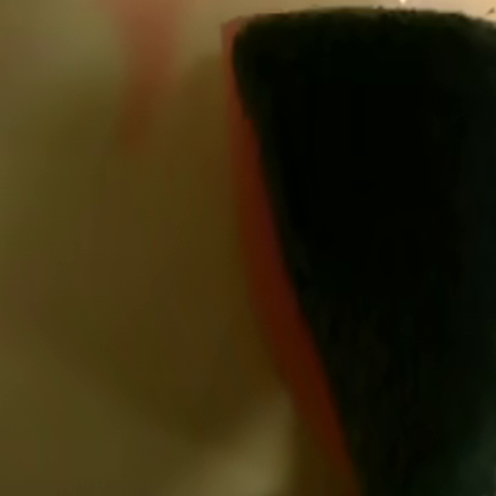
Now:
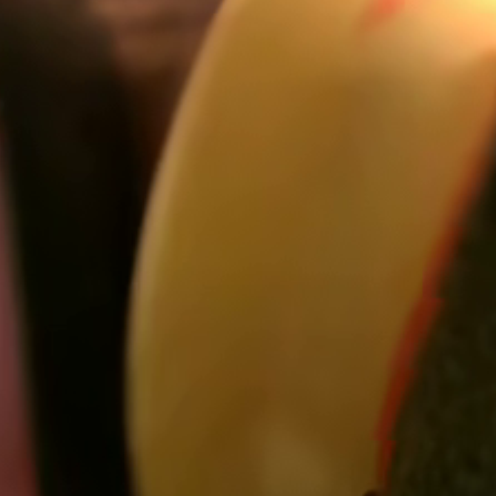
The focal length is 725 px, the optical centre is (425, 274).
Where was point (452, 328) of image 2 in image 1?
moved
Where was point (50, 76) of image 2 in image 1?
out of view
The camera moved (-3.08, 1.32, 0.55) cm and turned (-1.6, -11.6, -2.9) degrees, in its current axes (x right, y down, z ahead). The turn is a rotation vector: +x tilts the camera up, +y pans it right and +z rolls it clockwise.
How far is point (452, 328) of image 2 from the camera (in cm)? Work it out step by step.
In image 1: it moved, so can't triangulate
Depth by eye ≈ 9.5 cm
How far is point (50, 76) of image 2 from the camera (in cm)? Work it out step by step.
In image 1: out of view, so can't triangulate
Depth by eye ≈ 9.1 cm
